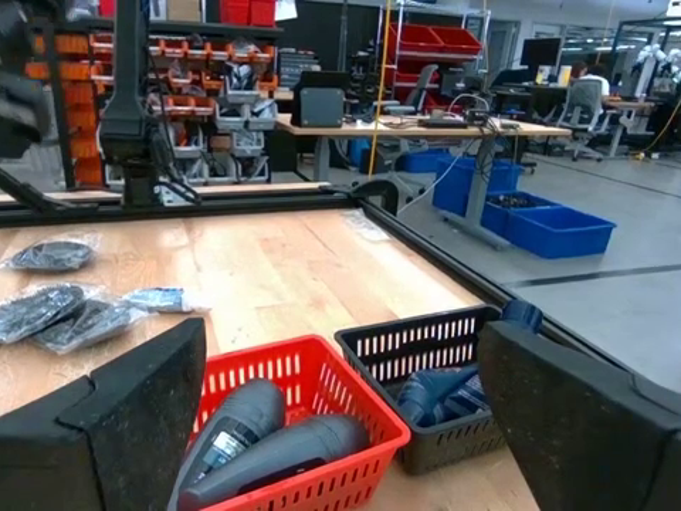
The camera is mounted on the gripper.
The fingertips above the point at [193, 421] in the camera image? Yes.
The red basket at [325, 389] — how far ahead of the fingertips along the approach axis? 16.9 centimetres.
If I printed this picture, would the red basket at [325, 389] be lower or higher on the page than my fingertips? Lower.
